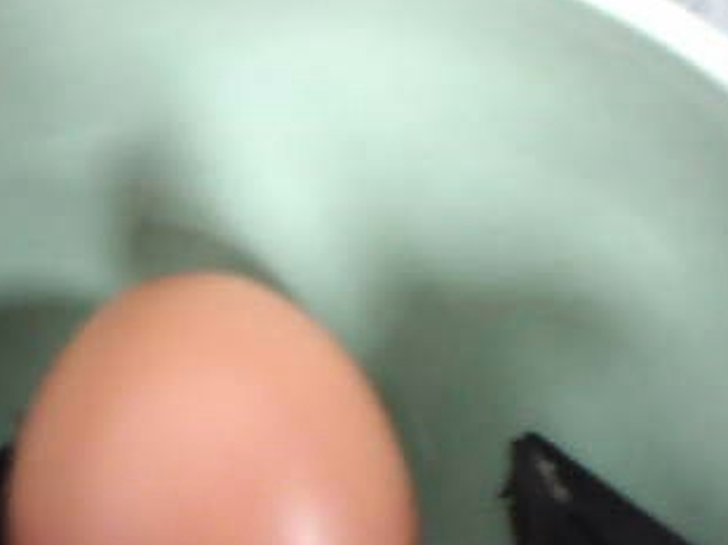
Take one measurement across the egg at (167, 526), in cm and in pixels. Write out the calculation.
Real span ≈ 4.2 cm
Edge pixels: (3, 526), (419, 526)
Span in the image = 419 - 3 = 416 px
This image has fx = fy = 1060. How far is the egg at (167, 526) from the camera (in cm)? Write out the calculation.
Distance from the camera = focal length * real span / span in the image = 1060 * 4.2 / 416 = 10.7 cm
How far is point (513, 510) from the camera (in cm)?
12.4
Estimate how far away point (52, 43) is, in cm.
10.7
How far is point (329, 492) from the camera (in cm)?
10.2
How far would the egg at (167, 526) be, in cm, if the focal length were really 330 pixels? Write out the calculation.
Distance from the camera = focal length * real span / span in the image = 330 * 4.2 / 416 = 3.3 cm
